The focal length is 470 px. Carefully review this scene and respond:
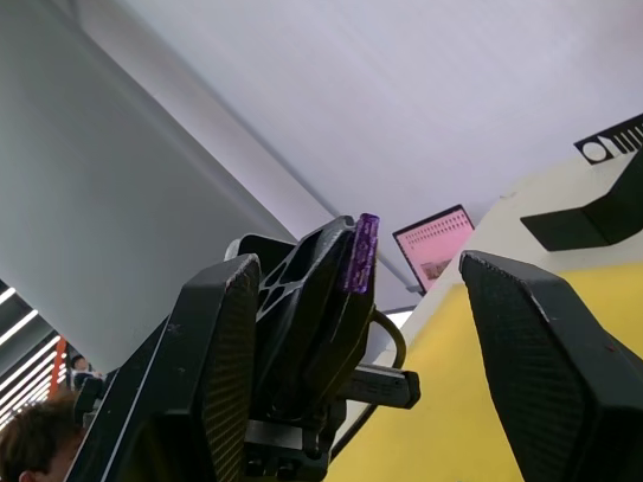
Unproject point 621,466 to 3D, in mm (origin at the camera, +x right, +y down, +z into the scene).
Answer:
(41, 31, 64)

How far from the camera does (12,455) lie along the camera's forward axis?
3.036 ft

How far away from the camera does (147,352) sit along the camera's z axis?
0.221 ft

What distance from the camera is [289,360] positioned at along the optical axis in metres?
0.122

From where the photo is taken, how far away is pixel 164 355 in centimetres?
6.4

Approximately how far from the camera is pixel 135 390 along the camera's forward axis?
0.062 metres

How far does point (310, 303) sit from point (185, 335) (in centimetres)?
5.3

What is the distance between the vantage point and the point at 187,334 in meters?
0.067

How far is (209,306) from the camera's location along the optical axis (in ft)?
0.237

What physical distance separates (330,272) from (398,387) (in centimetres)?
8.8

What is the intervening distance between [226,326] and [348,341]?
53 millimetres

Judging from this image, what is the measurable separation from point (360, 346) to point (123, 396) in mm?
72

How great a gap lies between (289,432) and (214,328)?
0.078 meters

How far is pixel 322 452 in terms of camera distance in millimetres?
139

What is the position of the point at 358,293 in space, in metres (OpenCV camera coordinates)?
(0.009, 0.013, 0.113)

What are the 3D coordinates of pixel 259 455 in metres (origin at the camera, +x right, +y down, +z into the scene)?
(-0.017, 0.058, 0.127)

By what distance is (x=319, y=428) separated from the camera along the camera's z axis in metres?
0.137

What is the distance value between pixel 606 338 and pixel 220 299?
0.058 metres
